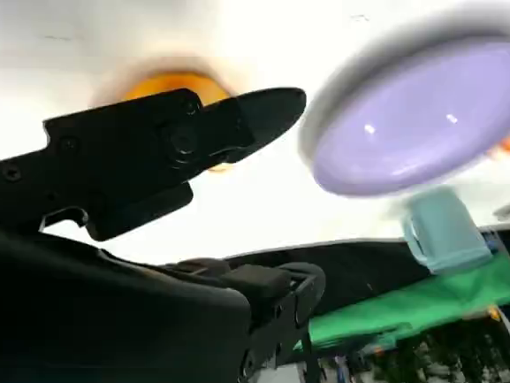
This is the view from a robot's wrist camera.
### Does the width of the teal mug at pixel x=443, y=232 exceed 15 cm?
No

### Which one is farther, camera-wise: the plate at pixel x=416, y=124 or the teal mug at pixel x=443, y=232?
The teal mug is further.

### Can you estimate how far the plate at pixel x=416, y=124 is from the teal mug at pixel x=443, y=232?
They're about 19.6 cm apart.

